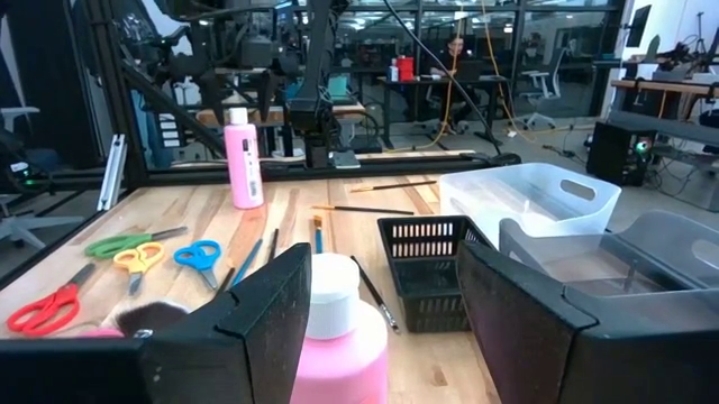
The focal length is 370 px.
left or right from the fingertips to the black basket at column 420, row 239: right
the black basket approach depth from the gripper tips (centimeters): 30.7
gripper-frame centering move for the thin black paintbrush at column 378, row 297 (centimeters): right: 1.0 and down: 17.3
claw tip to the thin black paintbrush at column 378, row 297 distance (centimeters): 28.7
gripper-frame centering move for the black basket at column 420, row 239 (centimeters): right: 6.5 and down: 14.3
